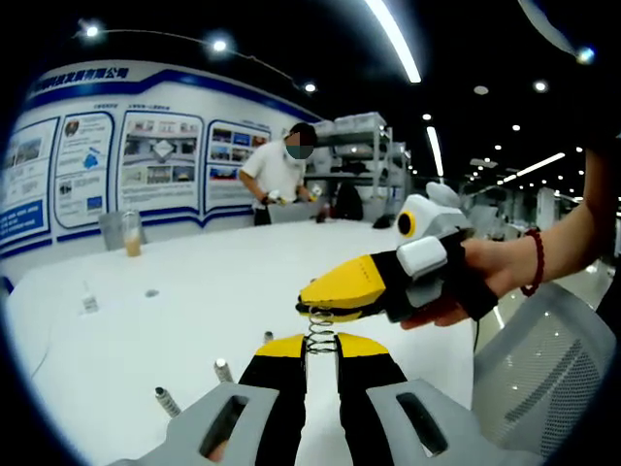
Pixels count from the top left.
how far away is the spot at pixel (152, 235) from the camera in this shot Approximately 162.0 centimetres.
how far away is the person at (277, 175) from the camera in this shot Approximately 150.1 centimetres.
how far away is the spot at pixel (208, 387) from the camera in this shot Approximately 17.2 centimetres.
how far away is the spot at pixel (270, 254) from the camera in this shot Approximately 72.8 centimetres.
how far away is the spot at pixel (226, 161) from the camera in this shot Approximately 217.4 centimetres.
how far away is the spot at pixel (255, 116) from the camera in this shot Approximately 232.5 centimetres.
